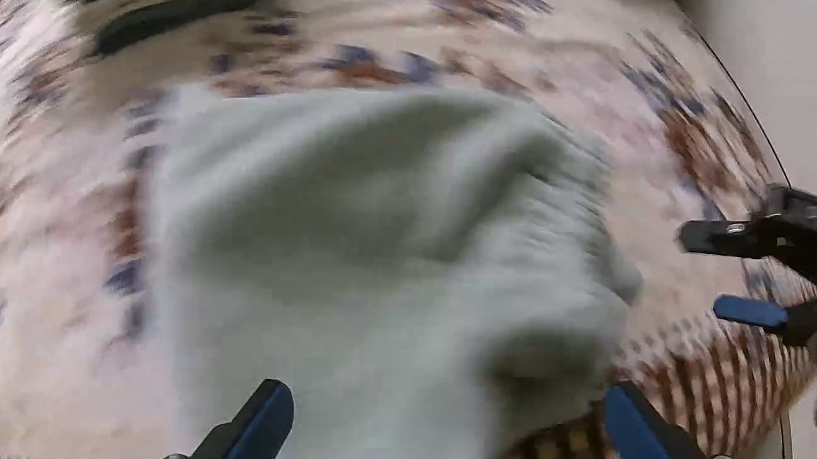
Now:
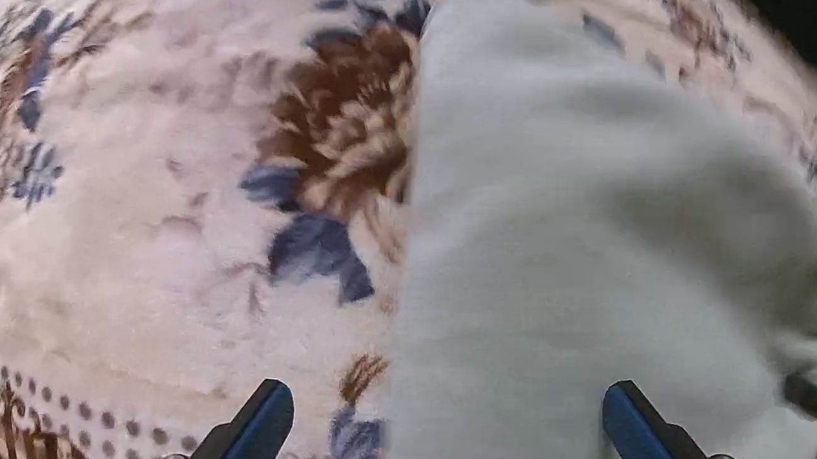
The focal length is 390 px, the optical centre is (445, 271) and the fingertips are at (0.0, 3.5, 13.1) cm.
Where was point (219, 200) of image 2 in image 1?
[94, 299]
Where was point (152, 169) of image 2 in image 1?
[54, 289]
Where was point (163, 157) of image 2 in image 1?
[59, 279]
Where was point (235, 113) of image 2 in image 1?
[93, 235]
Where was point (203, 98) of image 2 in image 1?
[73, 230]
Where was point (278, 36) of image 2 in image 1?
[109, 168]
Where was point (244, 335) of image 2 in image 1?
[126, 387]
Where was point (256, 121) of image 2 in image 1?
[106, 236]
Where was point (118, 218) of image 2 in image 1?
[42, 330]
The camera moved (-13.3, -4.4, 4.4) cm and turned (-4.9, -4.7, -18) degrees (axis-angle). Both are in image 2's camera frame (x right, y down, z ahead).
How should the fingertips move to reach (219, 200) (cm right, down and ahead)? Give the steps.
Match in image 1: (94, 299)
Lens distortion: too large to triangulate
Estimated depth ≈ 20.9 cm
Right of the camera ≈ -14.0 cm
Down from the camera ≈ -4.4 cm
Offset = (right, down, depth) − fingertips = (-14.0, -4.4, 20.9) − (0.0, 3.5, 13.1) = (-14.0, -7.9, 7.8) cm
Between the fingers? no
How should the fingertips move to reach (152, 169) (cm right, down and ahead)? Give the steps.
Match in image 1: (54, 289)
Lens distortion: too large to triangulate
Estimated depth ≈ 19.9 cm
Right of the camera ≈ -19.5 cm
Down from the camera ≈ -6.9 cm
Offset = (right, down, depth) − fingertips = (-19.5, -6.9, 19.9) − (0.0, 3.5, 13.1) = (-19.5, -10.4, 6.8) cm
Between the fingers? no
